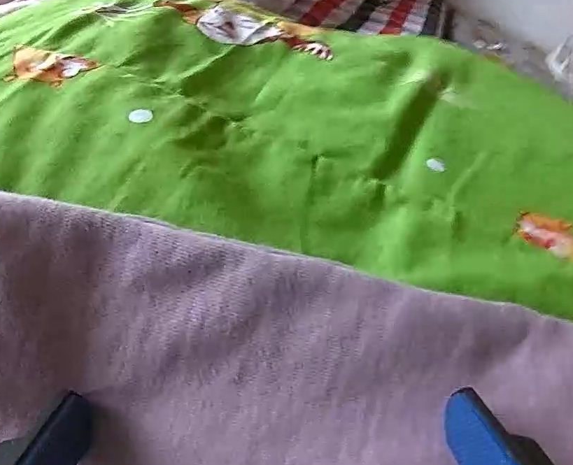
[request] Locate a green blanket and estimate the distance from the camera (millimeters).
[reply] x=241, y=135, 192 mm
